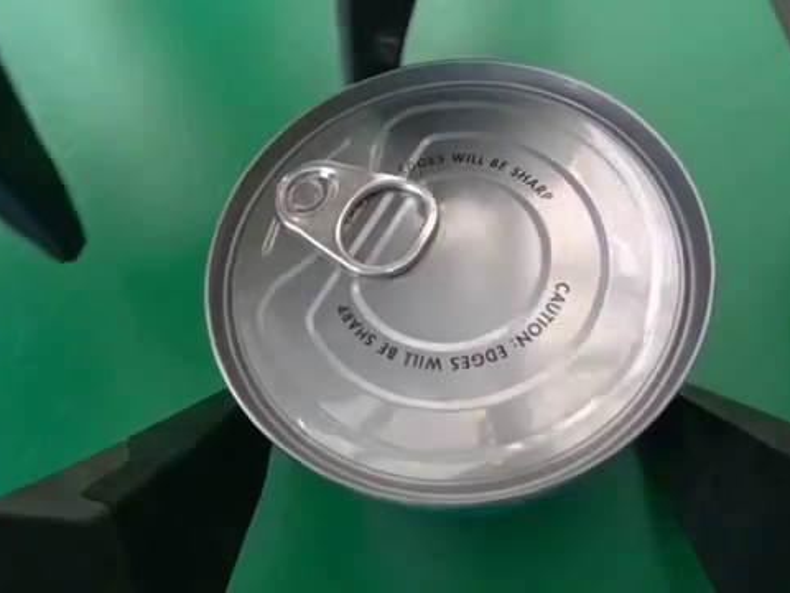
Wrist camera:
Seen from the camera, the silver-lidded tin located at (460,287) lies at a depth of 0.085 m.
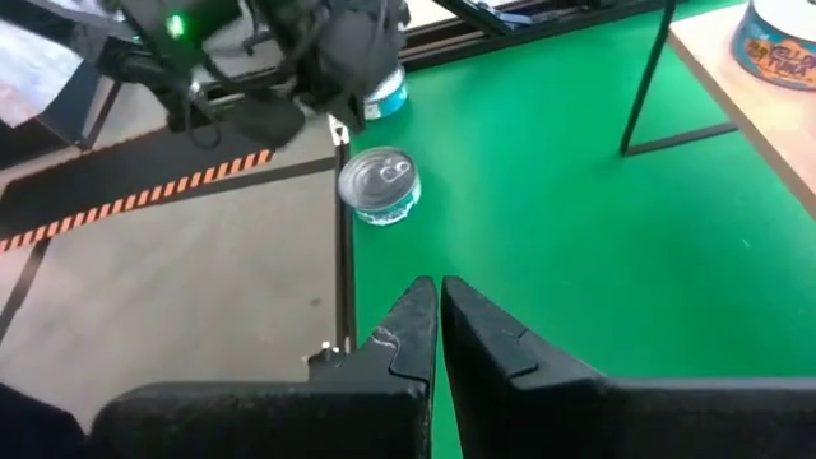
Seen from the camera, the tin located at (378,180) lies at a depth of 0.443 m.
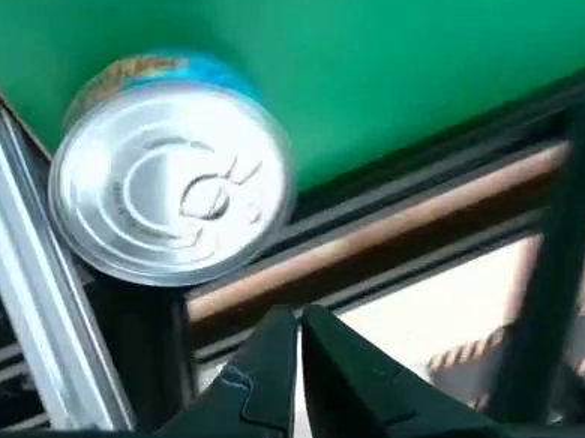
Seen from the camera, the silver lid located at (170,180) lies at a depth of 0.178 m.
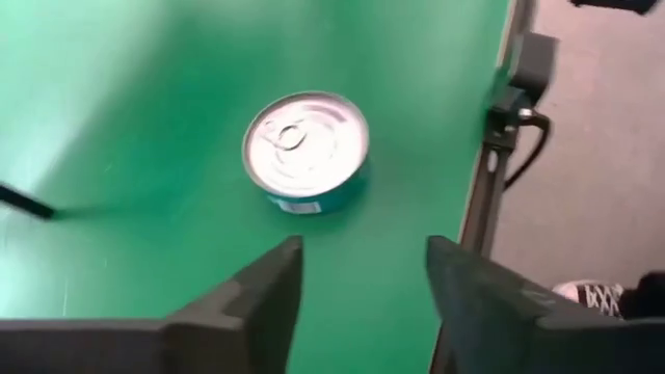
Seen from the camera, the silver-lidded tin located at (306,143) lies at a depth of 0.215 m.
